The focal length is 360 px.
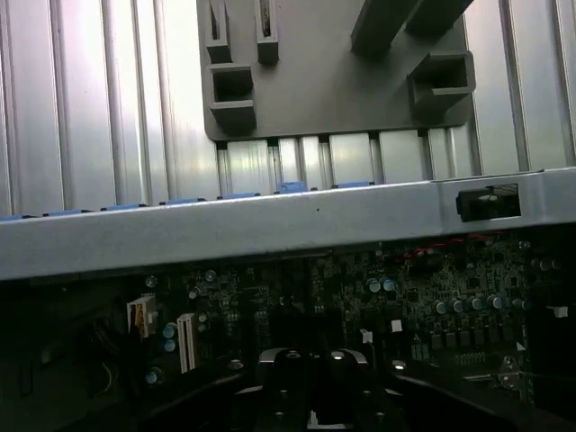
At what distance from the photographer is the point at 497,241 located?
25.9 centimetres

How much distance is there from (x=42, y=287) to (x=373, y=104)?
0.25 meters

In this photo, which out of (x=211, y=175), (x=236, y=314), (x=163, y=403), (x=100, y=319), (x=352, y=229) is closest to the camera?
(x=163, y=403)

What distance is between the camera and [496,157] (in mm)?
282

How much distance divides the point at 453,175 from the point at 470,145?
29 millimetres

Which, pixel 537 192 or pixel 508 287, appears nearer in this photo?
pixel 537 192

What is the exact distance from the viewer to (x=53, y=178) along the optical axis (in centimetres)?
27.1

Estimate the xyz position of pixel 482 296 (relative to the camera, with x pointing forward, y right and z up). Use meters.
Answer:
(0.256, 0.143, -0.056)

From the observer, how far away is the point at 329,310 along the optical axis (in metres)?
0.25

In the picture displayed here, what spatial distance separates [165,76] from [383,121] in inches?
6.99

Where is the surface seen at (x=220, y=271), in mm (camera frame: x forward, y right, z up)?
(253, -47, -36)

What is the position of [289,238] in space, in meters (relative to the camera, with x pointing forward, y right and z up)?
(0.104, 0.001, -0.005)

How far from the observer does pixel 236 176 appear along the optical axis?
0.28 metres

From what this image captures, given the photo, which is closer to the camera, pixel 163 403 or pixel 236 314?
pixel 163 403

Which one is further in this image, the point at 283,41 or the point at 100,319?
the point at 283,41

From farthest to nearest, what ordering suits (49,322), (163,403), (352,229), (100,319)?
(100,319), (49,322), (352,229), (163,403)

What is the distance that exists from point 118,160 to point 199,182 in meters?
0.07

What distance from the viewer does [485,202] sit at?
0.11 metres

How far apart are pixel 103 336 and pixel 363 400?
15.2 centimetres

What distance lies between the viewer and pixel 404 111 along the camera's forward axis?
0.28 meters

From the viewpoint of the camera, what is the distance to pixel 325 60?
10.99 inches

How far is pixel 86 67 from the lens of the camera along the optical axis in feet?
0.91

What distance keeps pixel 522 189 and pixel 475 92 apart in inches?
8.57
